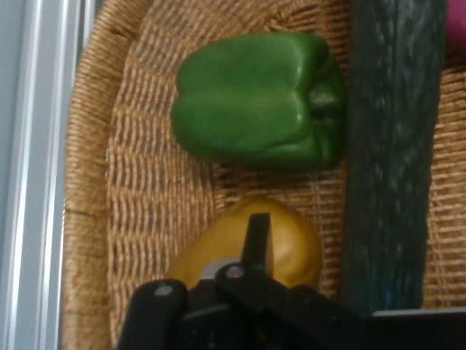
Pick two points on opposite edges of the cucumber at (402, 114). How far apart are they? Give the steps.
Actual size ≈ 3.5 cm
Edges: (348, 113), (436, 116)
Size in pixels = √((436 − 348)² + (116 − 113)²) = 88 px
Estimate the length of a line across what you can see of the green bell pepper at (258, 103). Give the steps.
Actual size ≈ 6.2 cm
Edges: (258, 34), (258, 167)
Size in pixels = 167 − 34 = 133 px
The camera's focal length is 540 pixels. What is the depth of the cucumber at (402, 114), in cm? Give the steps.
Depth = focal length × actual size / size in pixels = 540 × 3.5 / 88 = 21.5 cm
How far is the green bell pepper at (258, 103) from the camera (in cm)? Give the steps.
Depth = focal length × actual size / size in pixels = 540 × 6.2 / 133 = 25.2 cm
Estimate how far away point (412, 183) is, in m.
0.210
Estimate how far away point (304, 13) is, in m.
0.319
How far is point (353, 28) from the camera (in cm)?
22.4
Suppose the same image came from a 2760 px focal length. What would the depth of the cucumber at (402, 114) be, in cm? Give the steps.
Depth = focal length × actual size / size in pixels = 2760 × 3.5 / 88 = 109.8 cm
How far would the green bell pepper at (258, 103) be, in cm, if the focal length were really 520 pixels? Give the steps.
Depth = focal length × actual size / size in pixels = 520 × 6.2 / 133 = 24.2 cm
